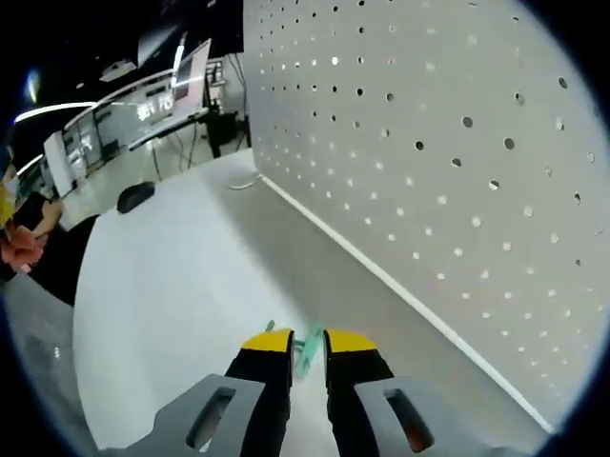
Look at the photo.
Report the depth value at the green hook at (308, 347). Answer in a sentence. -> The green hook at (308, 347) appears at a camera distance of 13.3 centimetres.
I'm wondering how far the white table at (162, 286) is from the green hook at (308, 347). Answer in a sentence. -> The real-world distance between the green hook at (308, 347) and the white table at (162, 286) is approximately 16.4 centimetres.
Does the gap between the lens and the white table at (162, 286) exceed 29 centimetres? -> no
Depth of the pegboard at (458, 143) from the viewer? Answer in a sentence. -> The camera is separated from the pegboard at (458, 143) by 7.8 centimetres.
From where this photo was taken, how far away is pixel (218, 155)? Answer in a sentence. -> From where the picture was taken, pixel (218, 155) is about 70.4 centimetres away.
What's the depth of pixel (271, 215) in this frame? Answer in a sentence. -> In this image, the depth of pixel (271, 215) is roughly 25.3 centimetres.
Is pixel (247, 327) more in the foreground than pixel (265, 70)? -> yes
